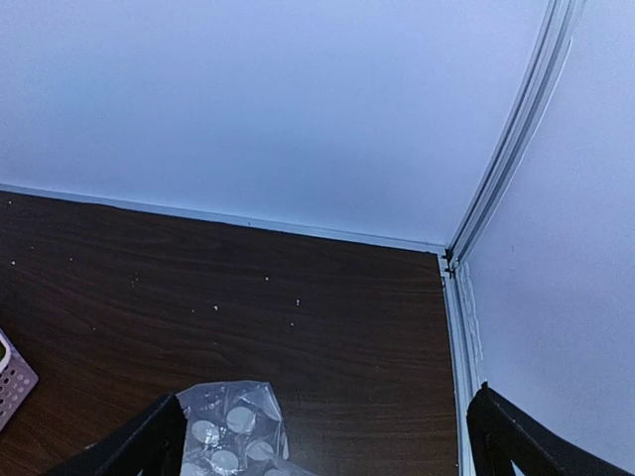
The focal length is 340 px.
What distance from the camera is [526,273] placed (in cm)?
36.8

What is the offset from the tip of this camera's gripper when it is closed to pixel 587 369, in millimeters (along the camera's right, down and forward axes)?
(248, 71, 138)

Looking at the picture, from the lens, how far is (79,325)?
378 mm

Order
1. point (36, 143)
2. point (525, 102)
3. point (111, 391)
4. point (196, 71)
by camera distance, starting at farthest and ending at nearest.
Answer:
point (36, 143)
point (196, 71)
point (525, 102)
point (111, 391)

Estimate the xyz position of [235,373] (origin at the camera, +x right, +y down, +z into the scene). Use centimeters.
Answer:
(-10.5, 16.6, 37.7)

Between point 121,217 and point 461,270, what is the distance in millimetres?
603

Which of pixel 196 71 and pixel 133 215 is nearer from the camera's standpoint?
pixel 196 71

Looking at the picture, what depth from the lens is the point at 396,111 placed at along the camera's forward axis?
1.385 ft

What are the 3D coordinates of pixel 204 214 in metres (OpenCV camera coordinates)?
(-0.203, -0.037, 0.558)

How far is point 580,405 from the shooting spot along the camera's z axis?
22.3 cm

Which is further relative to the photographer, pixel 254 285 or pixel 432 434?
pixel 254 285

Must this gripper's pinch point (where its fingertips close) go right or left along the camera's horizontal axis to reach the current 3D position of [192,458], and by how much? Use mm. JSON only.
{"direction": "left", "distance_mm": 141}

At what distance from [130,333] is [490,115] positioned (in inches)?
22.46

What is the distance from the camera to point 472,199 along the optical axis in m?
0.50

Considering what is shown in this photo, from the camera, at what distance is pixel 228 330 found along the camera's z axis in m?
0.41

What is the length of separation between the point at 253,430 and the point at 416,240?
1.324ft

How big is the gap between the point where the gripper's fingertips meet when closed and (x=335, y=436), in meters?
0.30

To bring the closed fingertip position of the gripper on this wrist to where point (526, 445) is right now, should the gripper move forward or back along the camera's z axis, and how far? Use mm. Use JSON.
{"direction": "back", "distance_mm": 35}

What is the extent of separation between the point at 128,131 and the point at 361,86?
0.37 meters

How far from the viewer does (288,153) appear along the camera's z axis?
48.1 cm

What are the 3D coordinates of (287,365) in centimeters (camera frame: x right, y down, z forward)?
(-4.3, 15.8, 39.0)

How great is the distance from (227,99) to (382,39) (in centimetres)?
22.3

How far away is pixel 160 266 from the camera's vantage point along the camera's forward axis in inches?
18.57

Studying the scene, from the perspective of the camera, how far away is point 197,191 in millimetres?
542

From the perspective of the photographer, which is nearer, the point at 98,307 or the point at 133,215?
the point at 98,307

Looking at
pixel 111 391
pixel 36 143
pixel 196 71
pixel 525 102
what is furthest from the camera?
pixel 36 143

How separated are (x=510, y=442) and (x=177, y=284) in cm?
46.8
